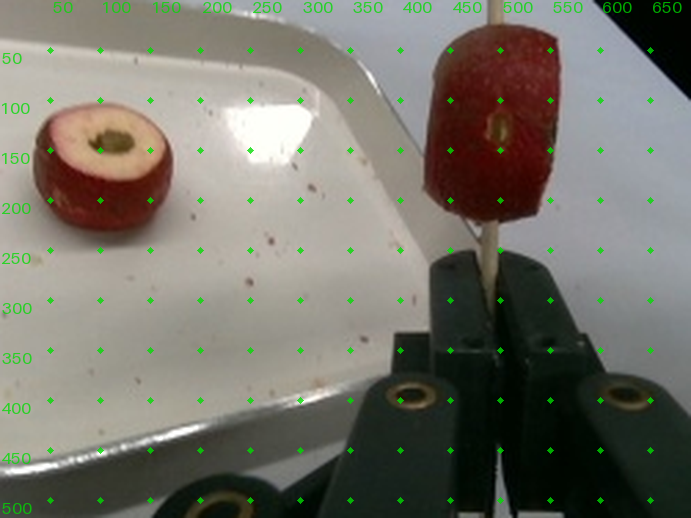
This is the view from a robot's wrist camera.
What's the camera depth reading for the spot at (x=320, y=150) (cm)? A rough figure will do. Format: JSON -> {"value_cm": 21}
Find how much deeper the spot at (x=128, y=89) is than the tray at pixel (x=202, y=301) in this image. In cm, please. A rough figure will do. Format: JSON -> {"value_cm": 4}
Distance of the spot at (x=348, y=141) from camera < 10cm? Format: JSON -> {"value": false}
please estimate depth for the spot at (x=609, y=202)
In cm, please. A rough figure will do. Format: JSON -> {"value_cm": 28}
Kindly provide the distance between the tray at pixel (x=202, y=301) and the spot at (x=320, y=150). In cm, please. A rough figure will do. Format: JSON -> {"value_cm": 8}
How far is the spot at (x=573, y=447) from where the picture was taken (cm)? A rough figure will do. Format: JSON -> {"value_cm": 7}
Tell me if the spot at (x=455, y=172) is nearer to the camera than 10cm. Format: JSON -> {"value": true}
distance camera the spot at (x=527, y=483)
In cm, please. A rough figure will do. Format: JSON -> {"value_cm": 7}
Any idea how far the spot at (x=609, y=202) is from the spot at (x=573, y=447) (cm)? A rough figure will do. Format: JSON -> {"value_cm": 24}
